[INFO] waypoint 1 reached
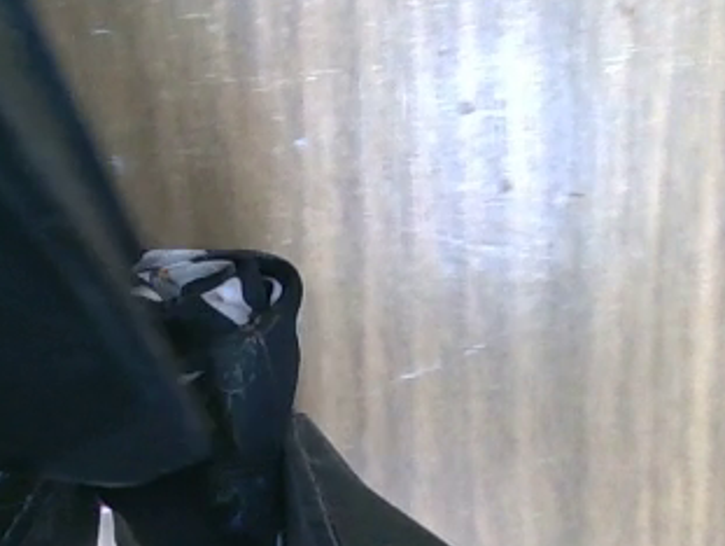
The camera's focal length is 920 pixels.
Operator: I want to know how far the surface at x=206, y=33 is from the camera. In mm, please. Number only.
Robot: 134
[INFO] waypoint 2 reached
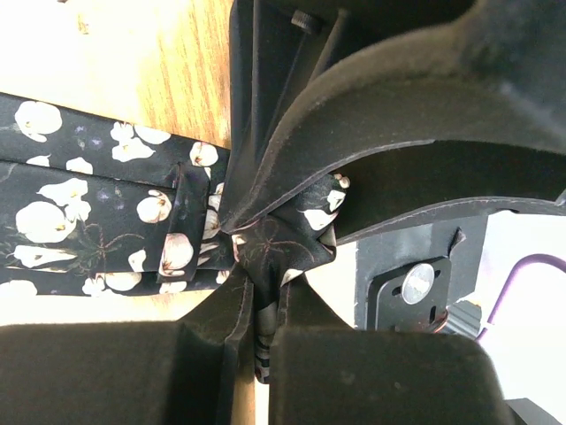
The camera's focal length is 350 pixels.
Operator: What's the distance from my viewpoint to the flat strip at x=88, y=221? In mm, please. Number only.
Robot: 118
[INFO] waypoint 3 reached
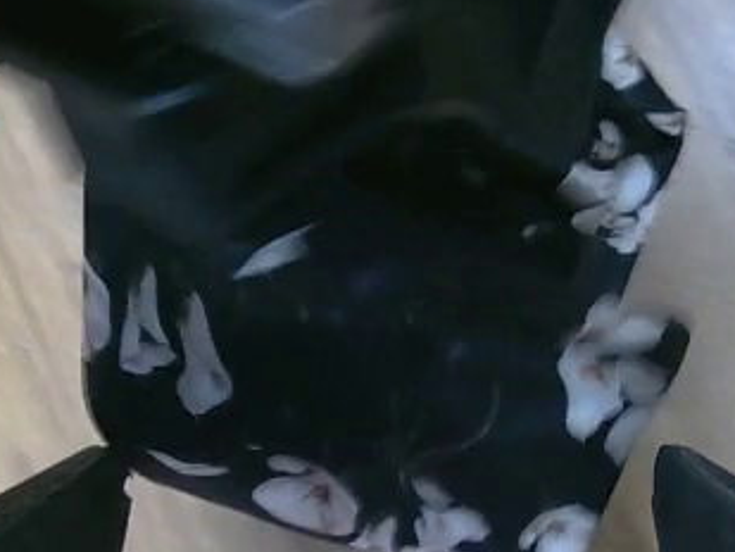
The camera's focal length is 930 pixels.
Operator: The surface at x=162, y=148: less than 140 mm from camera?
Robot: Yes.
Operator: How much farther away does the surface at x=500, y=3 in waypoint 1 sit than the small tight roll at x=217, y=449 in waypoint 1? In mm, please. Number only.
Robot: 23
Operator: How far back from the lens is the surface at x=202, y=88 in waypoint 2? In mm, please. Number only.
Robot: 133
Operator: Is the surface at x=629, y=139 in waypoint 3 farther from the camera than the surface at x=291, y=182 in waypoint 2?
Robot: Yes.
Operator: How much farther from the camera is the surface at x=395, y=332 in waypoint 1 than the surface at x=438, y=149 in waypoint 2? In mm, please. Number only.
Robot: 50
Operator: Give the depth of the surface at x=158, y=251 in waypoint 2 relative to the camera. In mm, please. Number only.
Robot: 133
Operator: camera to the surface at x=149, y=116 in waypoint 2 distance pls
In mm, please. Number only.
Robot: 127
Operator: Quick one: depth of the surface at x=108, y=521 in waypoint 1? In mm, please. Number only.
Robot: 156
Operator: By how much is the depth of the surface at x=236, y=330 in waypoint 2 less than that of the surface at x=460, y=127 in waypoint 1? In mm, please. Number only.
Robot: 72
